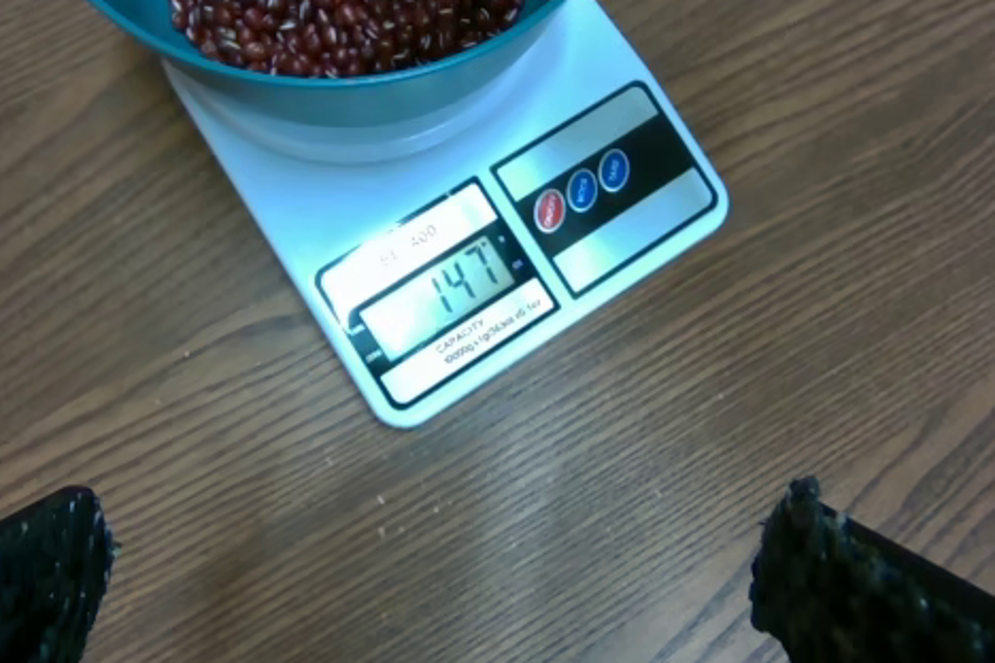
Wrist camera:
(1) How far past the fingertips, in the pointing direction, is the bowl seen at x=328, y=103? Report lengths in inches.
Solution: The bowl seen at x=328, y=103 is 4.5 in ahead.
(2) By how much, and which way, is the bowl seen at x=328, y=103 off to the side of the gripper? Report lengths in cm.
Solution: Probably 3.1 cm to the left.
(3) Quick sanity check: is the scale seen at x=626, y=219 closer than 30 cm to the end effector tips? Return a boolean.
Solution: True
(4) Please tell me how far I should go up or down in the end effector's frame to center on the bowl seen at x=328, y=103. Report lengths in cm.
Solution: The gripper should go 3.5 cm up.
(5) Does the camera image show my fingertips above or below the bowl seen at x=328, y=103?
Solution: In the camera image, the fingertips are below the bowl seen at x=328, y=103.
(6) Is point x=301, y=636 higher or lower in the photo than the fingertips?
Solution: In the photo, point x=301, y=636 appears lower than the fingertips.
